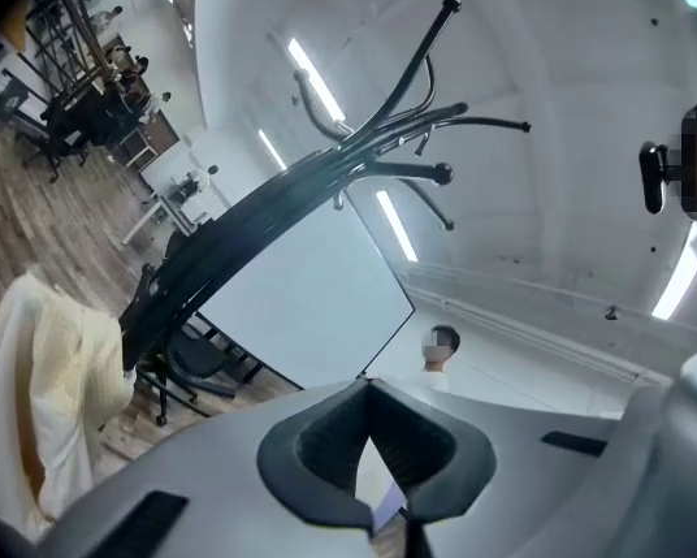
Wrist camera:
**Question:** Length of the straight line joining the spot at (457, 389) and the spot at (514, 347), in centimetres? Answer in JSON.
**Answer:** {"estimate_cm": 105.0}

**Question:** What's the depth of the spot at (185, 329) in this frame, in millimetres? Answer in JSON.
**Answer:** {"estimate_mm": 848}

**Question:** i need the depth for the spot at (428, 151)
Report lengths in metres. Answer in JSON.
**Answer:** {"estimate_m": 2.297}

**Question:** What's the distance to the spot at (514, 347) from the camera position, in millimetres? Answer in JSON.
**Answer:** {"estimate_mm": 2169}

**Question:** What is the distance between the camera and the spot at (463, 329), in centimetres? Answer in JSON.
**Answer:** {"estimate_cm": 284.9}

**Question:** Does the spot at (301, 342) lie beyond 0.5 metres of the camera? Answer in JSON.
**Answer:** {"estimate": true}

